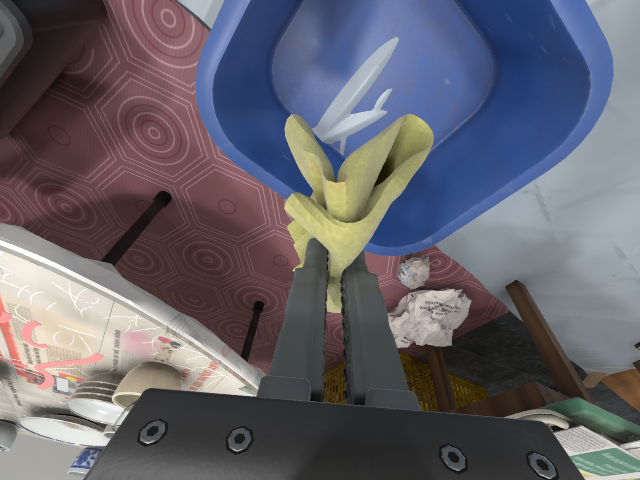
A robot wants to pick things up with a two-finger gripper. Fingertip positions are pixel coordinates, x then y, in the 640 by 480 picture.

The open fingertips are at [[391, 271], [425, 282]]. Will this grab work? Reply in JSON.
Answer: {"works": true}

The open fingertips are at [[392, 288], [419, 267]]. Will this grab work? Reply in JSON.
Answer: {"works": false, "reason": "finger_hits_object"}

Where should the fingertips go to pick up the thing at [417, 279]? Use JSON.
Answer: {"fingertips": [[394, 274], [433, 266]]}

